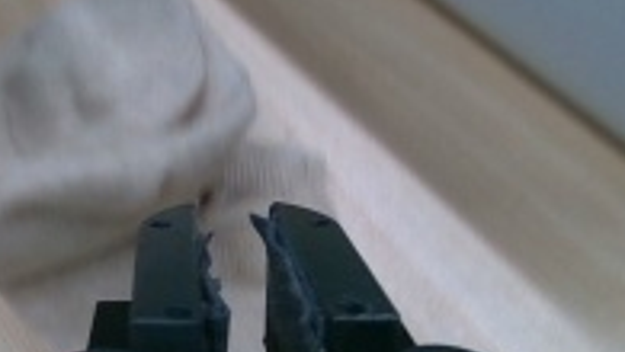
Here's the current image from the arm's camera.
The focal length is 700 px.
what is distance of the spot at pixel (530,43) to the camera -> The depth of the spot at pixel (530,43) is 19.5 centimeters.
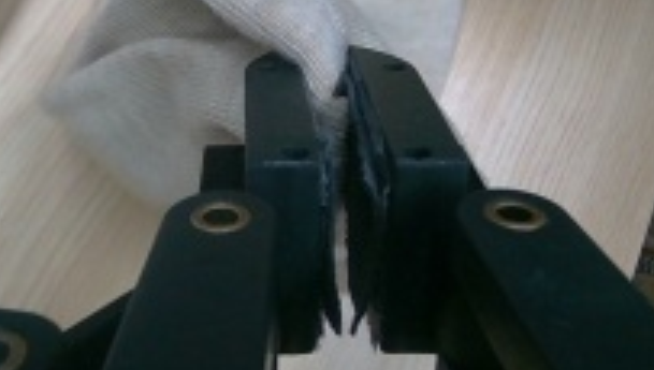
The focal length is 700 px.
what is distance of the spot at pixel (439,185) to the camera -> The depth of the spot at pixel (439,185) is 8.5 centimeters.
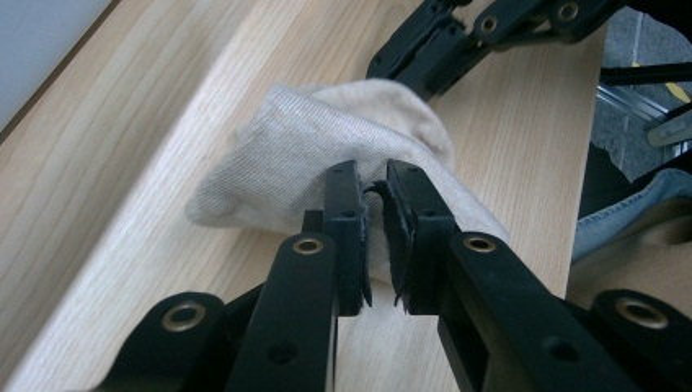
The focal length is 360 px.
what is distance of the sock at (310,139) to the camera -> The depth of the sock at (310,139) is 9.0 centimeters.
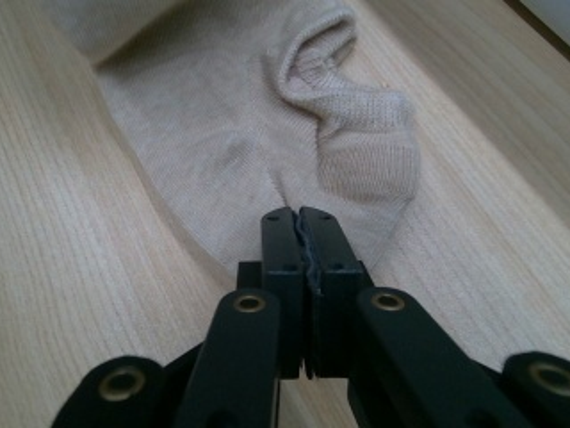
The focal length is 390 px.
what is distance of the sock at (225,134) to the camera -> The depth of the sock at (225,134) is 11.7 centimeters.
